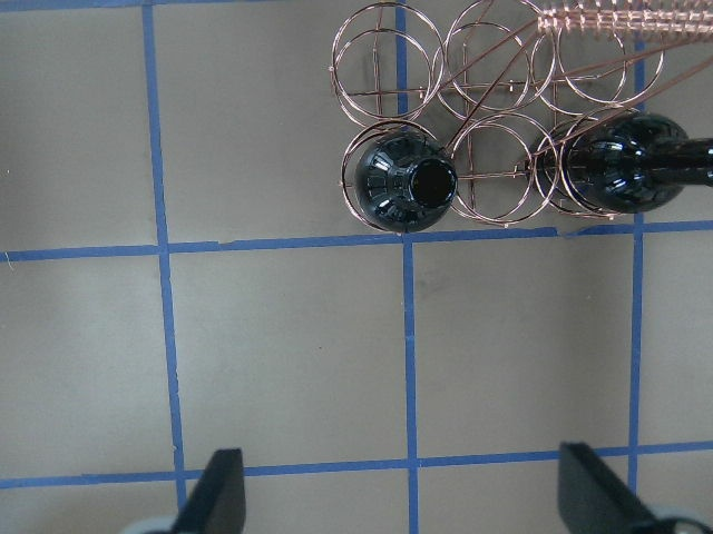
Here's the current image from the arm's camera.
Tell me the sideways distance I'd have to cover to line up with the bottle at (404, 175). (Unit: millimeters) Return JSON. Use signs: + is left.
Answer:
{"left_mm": -12}
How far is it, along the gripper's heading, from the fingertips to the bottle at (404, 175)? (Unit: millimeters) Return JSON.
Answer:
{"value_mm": 120}
